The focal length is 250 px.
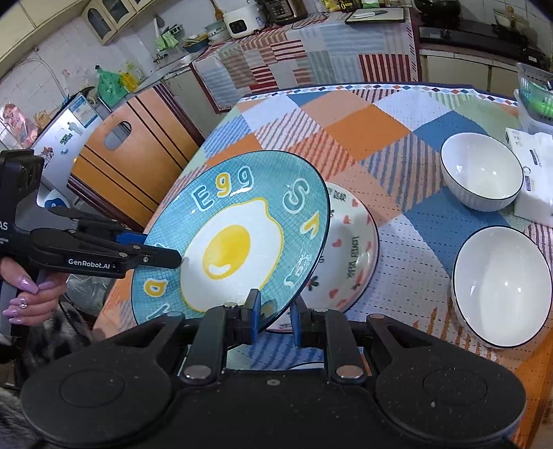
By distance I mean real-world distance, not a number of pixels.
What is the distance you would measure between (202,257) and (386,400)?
19.3 cm

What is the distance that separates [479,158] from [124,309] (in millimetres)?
627

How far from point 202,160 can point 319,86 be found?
0.345 meters

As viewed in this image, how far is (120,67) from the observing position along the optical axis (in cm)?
173.2

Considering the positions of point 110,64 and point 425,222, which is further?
point 110,64

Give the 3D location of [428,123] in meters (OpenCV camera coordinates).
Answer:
(0.278, -0.209, 0.363)

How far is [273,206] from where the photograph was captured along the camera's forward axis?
0.207 meters

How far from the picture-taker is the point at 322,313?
0.314 ft

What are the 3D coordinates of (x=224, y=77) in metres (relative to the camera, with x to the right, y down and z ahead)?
(-0.300, -1.041, 1.395)

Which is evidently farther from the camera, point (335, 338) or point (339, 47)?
point (339, 47)

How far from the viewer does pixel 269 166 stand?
8.55 inches

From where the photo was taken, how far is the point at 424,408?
4.0 cm

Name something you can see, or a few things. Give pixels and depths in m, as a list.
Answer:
- heart-print plate (353, 256): 0.276 m

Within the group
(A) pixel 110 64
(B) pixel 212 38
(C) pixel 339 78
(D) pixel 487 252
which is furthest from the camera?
(A) pixel 110 64

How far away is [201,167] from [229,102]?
1.304m

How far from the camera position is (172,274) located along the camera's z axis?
0.735 ft

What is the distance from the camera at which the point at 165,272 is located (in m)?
0.228

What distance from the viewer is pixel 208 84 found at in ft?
4.862
